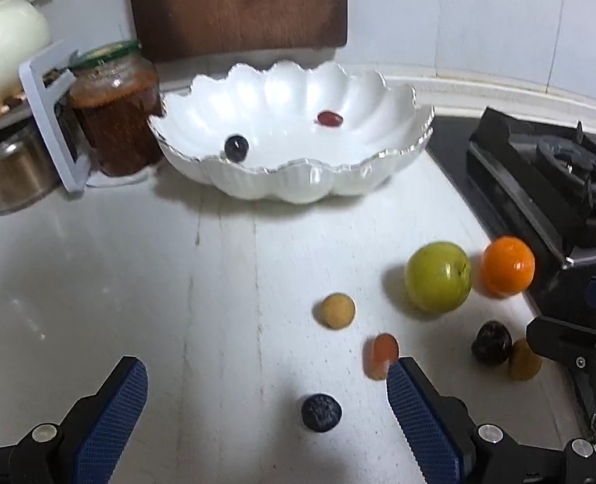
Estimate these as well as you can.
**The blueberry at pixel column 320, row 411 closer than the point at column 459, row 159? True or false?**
true

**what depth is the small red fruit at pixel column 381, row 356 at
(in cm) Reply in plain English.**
In camera coordinates, the small red fruit at pixel column 381, row 356 has a depth of 20 centimetres.

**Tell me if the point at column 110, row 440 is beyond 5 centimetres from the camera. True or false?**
true

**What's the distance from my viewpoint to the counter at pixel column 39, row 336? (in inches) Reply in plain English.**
The camera sees the counter at pixel column 39, row 336 at a depth of 9 inches.

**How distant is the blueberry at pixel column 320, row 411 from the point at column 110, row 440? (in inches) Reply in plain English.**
The 3D distance between the point at column 110, row 440 and the blueberry at pixel column 320, row 411 comes to 5 inches.

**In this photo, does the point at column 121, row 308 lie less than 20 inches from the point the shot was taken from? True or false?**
true

